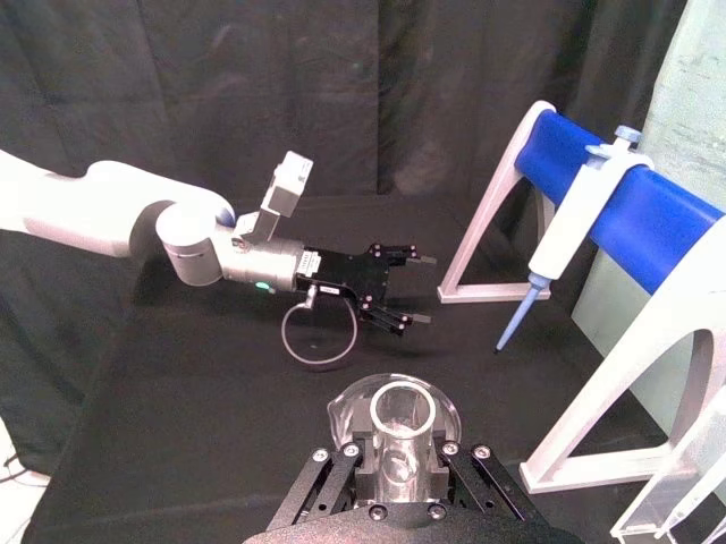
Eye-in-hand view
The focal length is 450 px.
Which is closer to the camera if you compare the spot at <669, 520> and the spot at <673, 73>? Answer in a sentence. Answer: That would be the spot at <669, 520>.
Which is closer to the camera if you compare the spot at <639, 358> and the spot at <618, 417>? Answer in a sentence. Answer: That would be the spot at <639, 358>.
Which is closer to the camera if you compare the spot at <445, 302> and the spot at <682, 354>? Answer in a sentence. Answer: That would be the spot at <445, 302>.
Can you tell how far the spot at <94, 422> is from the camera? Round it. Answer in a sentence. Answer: The depth is 45 centimeters.
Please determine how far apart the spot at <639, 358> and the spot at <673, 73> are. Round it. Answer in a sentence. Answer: That's roughly 68 centimeters.
